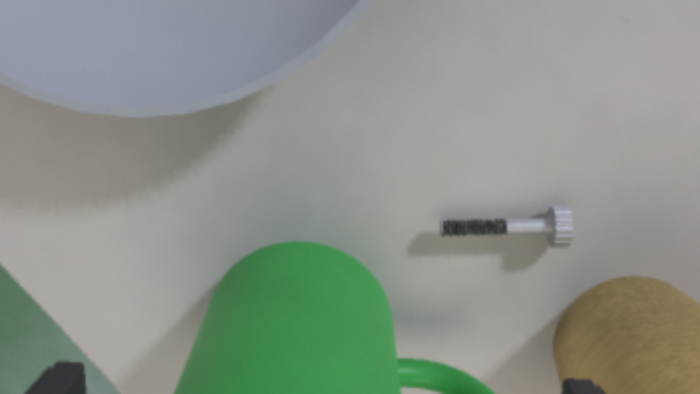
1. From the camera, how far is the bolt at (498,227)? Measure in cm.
26.8 cm
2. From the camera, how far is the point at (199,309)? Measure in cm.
28.6 cm
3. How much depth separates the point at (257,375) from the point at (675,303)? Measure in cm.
6.4 cm
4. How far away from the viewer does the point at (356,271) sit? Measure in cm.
27.0 cm
